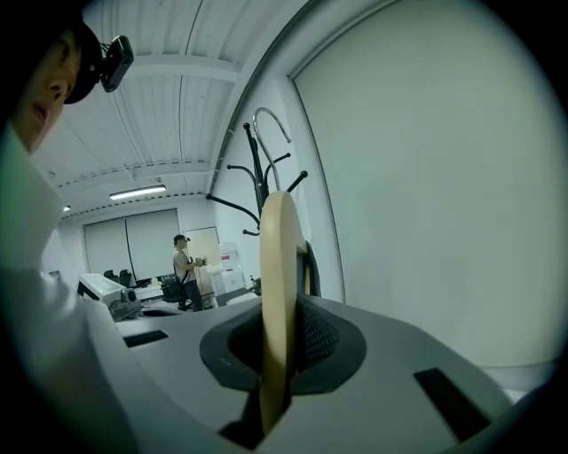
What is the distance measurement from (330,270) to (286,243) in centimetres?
74.8

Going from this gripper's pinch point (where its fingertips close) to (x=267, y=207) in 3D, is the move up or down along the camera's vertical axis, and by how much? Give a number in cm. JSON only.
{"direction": "up", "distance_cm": 6.7}

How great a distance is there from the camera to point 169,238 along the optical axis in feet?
11.391

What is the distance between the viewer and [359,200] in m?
0.618

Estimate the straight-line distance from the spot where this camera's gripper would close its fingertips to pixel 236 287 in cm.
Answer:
222.2

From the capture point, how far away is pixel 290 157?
2.341ft

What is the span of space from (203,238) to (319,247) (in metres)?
3.870

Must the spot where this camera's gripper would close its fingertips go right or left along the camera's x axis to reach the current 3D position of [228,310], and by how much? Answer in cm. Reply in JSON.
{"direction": "left", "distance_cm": 2.7}

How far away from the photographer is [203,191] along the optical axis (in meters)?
3.827

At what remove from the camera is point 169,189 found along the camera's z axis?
9.680ft

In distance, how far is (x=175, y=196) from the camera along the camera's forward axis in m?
3.513

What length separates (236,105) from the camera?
1.062 metres

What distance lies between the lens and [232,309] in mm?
71

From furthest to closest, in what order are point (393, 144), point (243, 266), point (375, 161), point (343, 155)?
point (243, 266) > point (343, 155) > point (375, 161) > point (393, 144)

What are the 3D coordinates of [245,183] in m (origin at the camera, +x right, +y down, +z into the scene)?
(-0.425, -0.465, 1.367)

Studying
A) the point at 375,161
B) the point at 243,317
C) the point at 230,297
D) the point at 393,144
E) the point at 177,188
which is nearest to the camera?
the point at 243,317

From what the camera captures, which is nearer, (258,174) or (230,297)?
(258,174)

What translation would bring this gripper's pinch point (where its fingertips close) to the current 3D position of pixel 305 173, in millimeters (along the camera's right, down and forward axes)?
(68, -211, 274)

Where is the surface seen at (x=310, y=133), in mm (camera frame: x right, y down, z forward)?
(167, -623, 785)

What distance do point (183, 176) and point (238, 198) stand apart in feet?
7.152

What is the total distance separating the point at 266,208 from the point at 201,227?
15.184 ft

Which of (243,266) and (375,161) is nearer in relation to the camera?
(375,161)

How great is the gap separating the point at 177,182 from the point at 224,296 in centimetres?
314.2

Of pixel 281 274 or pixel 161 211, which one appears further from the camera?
pixel 161 211

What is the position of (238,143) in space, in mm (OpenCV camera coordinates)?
(-563, -1003, 1415)

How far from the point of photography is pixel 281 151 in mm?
774

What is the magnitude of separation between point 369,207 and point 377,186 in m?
0.104
